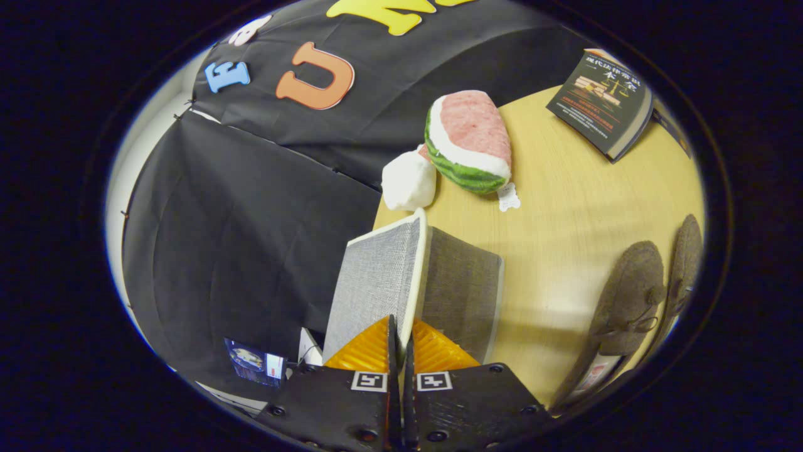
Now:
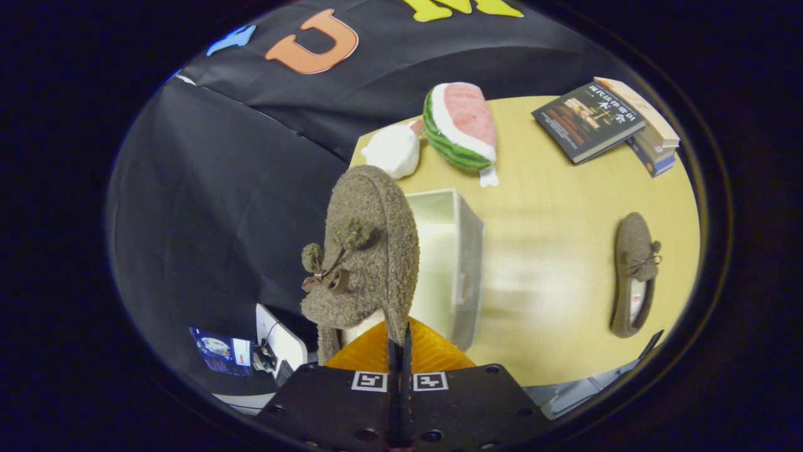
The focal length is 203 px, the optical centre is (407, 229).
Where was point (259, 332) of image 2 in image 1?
[300, 352]
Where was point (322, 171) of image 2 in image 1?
[364, 206]
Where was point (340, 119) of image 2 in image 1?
[370, 152]
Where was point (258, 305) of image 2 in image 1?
[303, 329]
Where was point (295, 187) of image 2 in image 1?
[339, 221]
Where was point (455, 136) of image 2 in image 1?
[454, 154]
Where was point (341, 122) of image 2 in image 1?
[372, 155]
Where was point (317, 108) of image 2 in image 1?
[344, 144]
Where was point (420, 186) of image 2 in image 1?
[439, 217]
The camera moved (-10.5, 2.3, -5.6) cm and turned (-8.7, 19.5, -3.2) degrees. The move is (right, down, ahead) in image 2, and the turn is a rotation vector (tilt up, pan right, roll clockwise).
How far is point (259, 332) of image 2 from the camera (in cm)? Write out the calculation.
Match in image 1: (300, 352)
Lens distortion: too large to triangulate
Depth ≈ 75.6 cm
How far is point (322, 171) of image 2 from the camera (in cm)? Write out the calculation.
Match in image 1: (364, 206)
Lens distortion: too large to triangulate
Depth ≈ 94.1 cm
